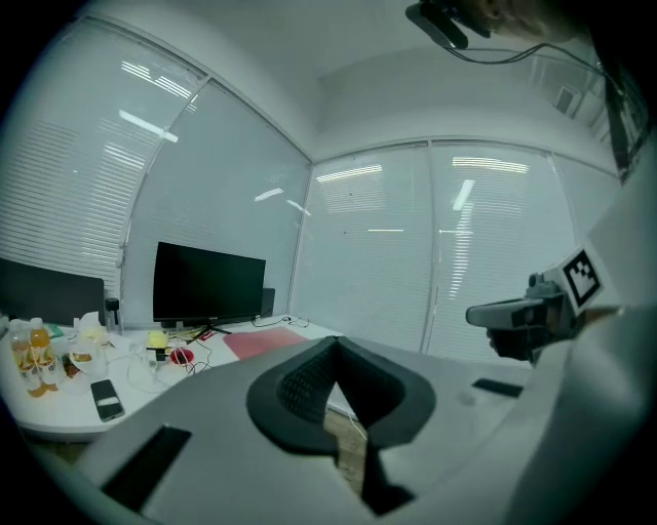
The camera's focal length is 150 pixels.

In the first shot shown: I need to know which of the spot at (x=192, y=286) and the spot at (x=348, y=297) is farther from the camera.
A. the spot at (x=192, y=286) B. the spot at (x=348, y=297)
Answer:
B. the spot at (x=348, y=297)
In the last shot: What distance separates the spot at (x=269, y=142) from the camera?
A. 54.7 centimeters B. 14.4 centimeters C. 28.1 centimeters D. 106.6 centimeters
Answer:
D. 106.6 centimeters
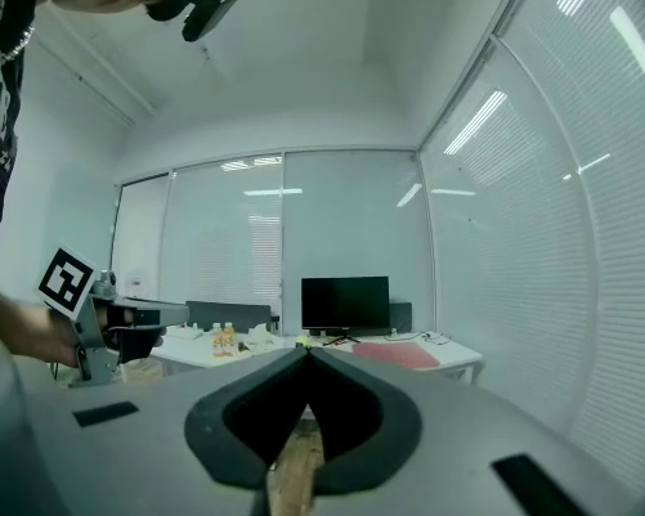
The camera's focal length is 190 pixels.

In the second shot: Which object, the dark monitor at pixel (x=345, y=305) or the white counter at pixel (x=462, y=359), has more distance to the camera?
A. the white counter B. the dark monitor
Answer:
B. the dark monitor
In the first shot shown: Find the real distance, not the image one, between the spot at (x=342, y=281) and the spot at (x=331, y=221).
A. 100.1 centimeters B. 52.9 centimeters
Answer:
B. 52.9 centimeters
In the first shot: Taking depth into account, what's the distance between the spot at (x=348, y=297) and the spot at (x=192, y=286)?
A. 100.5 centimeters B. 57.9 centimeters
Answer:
A. 100.5 centimeters
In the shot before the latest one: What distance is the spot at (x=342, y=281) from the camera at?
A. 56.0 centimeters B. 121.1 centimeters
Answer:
B. 121.1 centimeters
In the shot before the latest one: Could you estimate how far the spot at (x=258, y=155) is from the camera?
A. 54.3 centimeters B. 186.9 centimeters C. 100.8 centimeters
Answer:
C. 100.8 centimeters
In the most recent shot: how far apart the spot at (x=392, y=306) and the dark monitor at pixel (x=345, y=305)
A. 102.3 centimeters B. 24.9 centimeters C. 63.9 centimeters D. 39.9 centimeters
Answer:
D. 39.9 centimeters
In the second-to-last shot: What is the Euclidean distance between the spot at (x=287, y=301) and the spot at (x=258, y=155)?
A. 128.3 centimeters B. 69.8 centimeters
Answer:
A. 128.3 centimeters
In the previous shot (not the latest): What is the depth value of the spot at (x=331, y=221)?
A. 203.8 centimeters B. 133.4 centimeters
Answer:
B. 133.4 centimeters
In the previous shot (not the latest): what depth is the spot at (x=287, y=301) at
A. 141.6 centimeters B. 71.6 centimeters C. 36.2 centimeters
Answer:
A. 141.6 centimeters
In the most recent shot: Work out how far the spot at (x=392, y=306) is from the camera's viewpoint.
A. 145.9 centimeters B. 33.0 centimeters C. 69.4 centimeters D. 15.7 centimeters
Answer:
A. 145.9 centimeters
